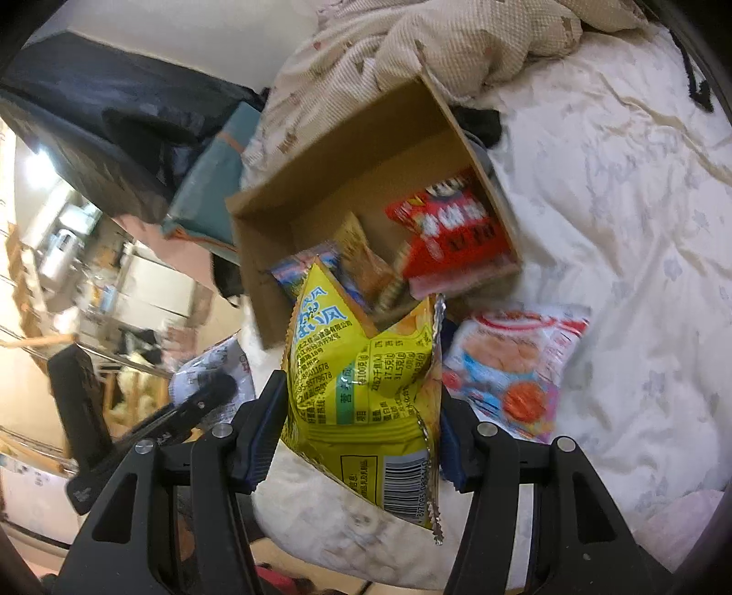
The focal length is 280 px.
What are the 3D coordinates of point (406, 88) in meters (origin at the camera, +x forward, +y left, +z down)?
(0.190, -0.045, -0.189)

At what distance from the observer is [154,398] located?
156.4 cm

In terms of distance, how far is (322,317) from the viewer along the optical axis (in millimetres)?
105

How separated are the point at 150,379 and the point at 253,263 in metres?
1.97

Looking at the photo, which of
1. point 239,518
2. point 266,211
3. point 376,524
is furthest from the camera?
point 266,211

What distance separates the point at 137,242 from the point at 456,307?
3007mm

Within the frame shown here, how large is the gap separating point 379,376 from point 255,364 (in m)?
0.43

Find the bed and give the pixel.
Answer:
(617, 219)

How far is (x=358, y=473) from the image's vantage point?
8.9 centimetres

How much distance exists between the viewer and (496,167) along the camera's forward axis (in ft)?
0.89

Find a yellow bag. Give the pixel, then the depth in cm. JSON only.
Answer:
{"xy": [366, 380], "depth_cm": 8.6}

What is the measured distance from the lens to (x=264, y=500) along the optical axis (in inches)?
13.46

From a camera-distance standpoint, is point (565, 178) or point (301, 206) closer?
point (565, 178)

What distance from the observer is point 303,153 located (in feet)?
0.84

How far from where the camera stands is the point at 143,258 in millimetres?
2171

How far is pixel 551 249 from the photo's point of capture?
21.0 centimetres

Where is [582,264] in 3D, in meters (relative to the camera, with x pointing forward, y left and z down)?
(0.188, -0.201, -0.036)

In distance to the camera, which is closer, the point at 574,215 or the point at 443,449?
the point at 443,449

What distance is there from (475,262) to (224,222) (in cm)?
63.3
